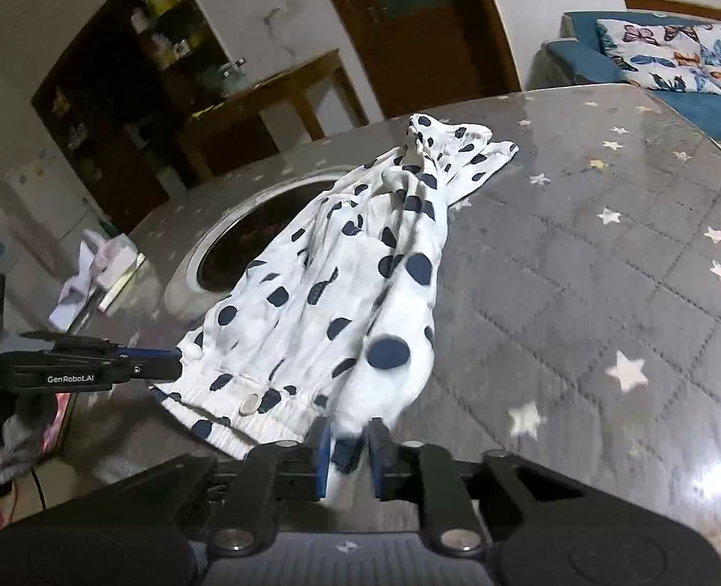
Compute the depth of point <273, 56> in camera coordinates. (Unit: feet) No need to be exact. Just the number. 7
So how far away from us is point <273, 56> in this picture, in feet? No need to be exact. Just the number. 7
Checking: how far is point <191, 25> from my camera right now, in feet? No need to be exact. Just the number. 7
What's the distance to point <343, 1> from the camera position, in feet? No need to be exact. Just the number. 6
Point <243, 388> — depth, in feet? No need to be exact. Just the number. 1
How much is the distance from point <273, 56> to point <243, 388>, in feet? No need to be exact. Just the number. 8
